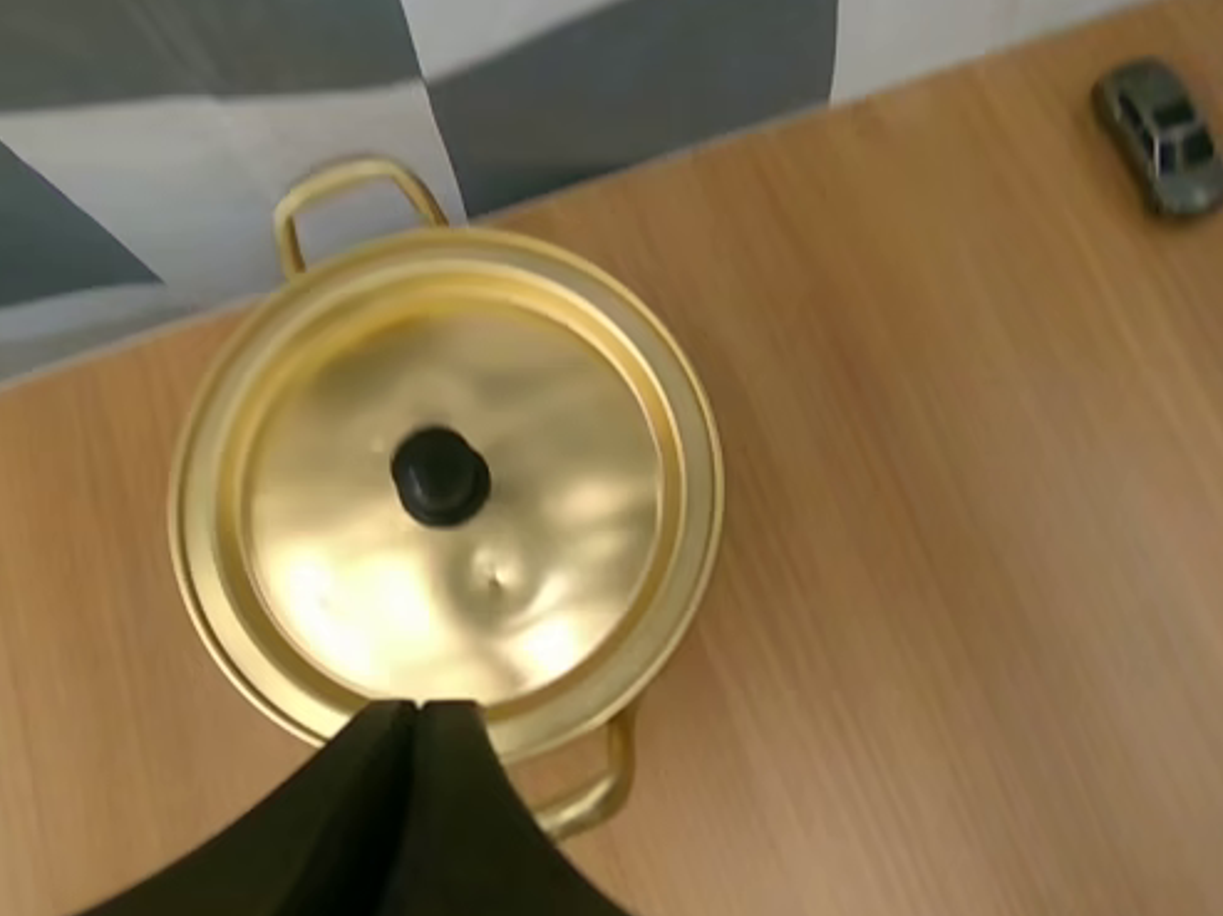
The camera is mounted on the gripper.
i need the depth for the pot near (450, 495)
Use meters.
0.277 m

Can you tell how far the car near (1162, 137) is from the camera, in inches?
14.2 in

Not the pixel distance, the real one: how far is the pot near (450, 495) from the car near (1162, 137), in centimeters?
30.7 cm

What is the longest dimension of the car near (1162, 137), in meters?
0.069 m

